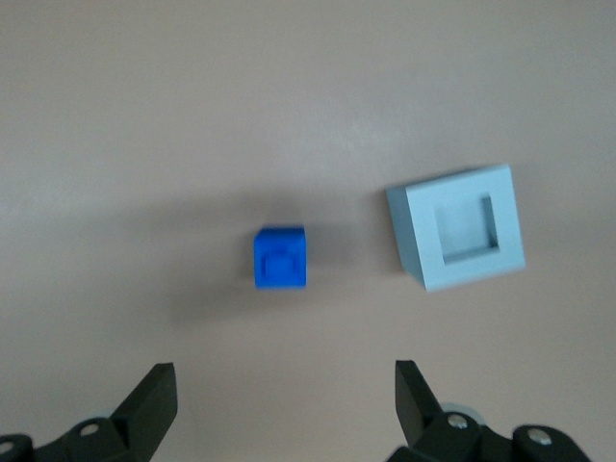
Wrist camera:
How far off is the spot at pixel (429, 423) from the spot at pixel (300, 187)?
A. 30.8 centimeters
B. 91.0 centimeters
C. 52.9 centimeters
A. 30.8 centimeters
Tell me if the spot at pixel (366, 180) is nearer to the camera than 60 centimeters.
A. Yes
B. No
A. Yes
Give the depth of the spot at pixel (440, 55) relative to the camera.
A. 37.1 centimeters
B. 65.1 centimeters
A. 37.1 centimeters
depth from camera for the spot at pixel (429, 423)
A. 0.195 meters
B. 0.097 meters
B. 0.097 meters
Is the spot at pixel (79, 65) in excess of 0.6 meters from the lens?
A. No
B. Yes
A. No
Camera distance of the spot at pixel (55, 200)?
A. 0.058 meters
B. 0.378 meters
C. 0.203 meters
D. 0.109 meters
B. 0.378 meters
